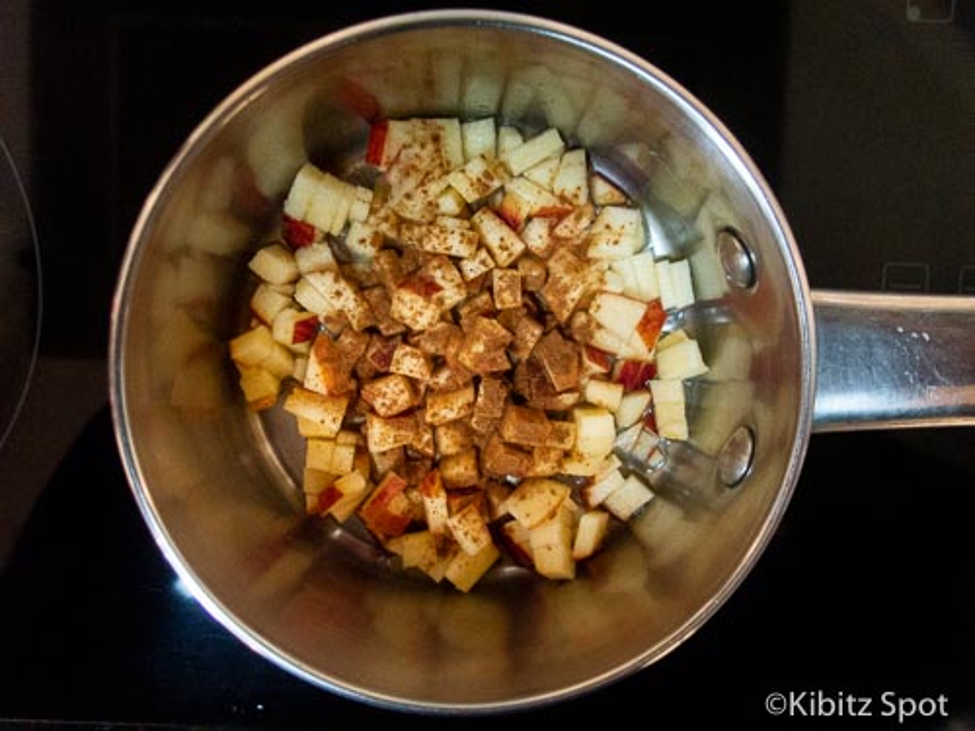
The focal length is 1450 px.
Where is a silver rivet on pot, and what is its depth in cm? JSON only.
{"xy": [736, 457], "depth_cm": 36.7}
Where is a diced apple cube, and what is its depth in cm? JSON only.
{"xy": [554, 544], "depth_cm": 37.7}
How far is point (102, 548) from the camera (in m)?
0.37
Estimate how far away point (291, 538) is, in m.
0.38
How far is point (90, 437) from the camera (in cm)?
36.9
